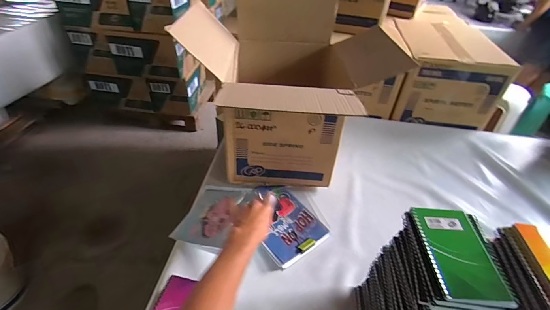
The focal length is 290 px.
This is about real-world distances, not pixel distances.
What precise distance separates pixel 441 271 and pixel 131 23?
83.89 inches

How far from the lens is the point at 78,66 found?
227.9cm

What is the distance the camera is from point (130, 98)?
2.29 meters

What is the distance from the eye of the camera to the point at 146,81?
217.8cm

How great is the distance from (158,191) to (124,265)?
43.4 cm

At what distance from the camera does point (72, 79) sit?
2312 mm

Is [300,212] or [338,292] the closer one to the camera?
[338,292]

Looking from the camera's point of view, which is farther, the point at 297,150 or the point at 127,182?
the point at 127,182

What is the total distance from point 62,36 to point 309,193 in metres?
2.31

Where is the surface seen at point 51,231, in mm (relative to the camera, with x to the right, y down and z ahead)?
(-1195, 408, 1563)

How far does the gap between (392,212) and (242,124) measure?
1.484ft

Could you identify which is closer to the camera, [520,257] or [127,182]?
[520,257]

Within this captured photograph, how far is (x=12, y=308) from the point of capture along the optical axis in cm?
129.8

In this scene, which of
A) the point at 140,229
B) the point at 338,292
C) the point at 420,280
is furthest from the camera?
the point at 140,229

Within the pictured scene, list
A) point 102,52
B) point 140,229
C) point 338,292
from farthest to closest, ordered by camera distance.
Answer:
point 102,52, point 140,229, point 338,292

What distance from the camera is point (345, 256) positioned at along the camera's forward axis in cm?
67.6

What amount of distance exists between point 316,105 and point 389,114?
704 mm

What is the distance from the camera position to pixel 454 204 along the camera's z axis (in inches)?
32.99

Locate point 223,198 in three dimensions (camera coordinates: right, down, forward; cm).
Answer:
(-12.6, 10.7, 71.6)

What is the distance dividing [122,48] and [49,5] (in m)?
0.71

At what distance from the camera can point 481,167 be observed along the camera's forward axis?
97.7cm

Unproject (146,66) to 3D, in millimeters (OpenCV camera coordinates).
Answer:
(-918, -631, 2091)

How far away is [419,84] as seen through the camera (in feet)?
3.47
